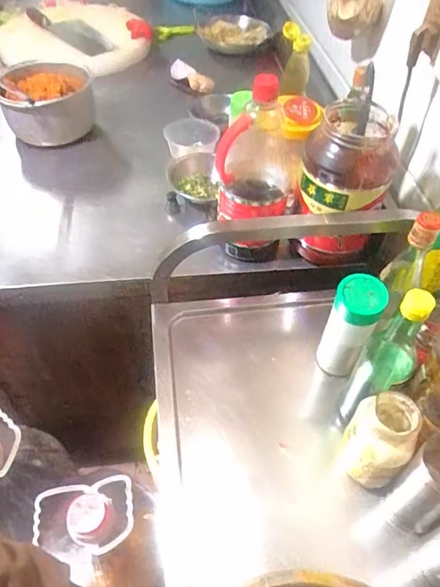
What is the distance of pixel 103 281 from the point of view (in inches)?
30.21

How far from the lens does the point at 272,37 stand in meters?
1.419

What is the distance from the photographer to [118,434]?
1.182 metres

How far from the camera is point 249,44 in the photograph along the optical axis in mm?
1406

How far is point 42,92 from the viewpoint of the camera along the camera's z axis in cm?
92.9

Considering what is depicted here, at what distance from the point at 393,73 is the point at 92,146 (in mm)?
683

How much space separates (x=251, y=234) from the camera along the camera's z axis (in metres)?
0.696

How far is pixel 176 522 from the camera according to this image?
1.061 meters

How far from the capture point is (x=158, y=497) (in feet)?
3.398

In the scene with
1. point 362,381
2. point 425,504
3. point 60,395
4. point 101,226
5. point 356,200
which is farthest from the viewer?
point 60,395

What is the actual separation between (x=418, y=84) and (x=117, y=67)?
3.108 ft

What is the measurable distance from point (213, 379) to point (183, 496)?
405 millimetres

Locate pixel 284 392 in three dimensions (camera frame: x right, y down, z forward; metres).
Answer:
(0.116, 0.177, 0.844)

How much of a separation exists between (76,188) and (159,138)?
212 millimetres

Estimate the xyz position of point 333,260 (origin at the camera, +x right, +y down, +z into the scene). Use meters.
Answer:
(0.194, -0.055, 0.804)

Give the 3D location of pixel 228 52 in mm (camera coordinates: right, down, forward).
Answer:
(28, -755, 1476)

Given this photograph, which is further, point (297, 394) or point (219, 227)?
point (297, 394)

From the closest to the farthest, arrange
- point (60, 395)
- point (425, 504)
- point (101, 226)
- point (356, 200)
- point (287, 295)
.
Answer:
point (425, 504) → point (356, 200) → point (287, 295) → point (101, 226) → point (60, 395)

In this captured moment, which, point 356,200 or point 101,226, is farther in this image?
point 101,226

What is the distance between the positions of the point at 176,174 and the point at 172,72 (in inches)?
17.98

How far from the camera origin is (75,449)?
3.911ft

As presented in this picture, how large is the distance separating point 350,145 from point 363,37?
489mm
